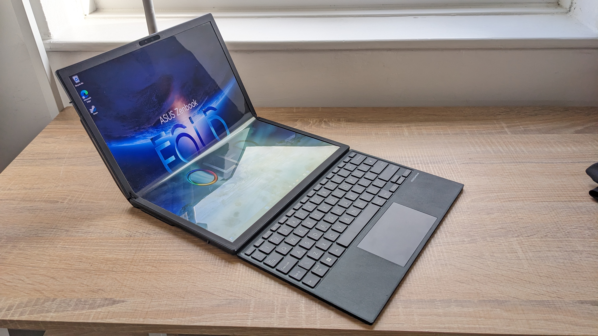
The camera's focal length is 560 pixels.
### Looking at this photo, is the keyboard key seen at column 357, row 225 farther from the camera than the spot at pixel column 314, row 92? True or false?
false

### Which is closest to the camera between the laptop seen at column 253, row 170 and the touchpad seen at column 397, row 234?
The touchpad is nearer.

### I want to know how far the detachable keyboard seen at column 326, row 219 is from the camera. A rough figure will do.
Estimated at 70 centimetres.

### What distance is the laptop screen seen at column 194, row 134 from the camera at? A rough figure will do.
I'd estimate 82 centimetres.

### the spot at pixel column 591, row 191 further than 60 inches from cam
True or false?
false

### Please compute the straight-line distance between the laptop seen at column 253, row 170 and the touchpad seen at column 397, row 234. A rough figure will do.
About 23 centimetres, straight-line.

